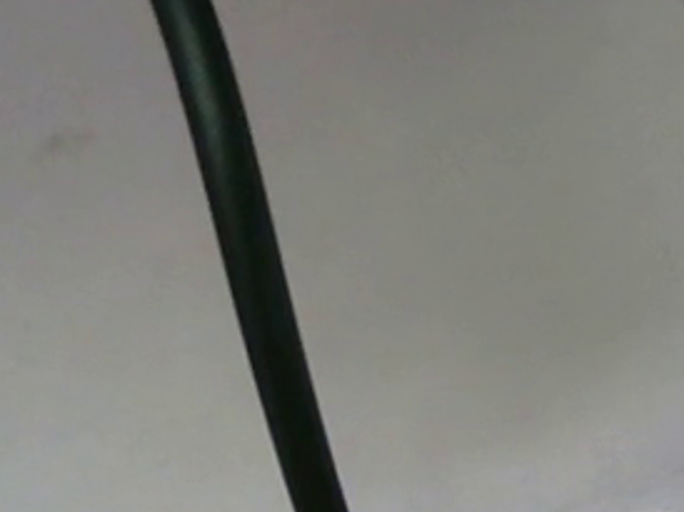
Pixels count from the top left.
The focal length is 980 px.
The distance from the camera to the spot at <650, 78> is 11.8 cm.
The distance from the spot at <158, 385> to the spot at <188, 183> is 2.8 cm.
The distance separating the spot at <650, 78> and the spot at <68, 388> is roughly 8.5 cm.
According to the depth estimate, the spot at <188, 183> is 12.8 cm from the camera.
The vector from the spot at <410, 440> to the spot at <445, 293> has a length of 2.1 cm.
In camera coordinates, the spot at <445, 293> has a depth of 12.6 cm.
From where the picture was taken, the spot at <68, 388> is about 13.5 cm away.
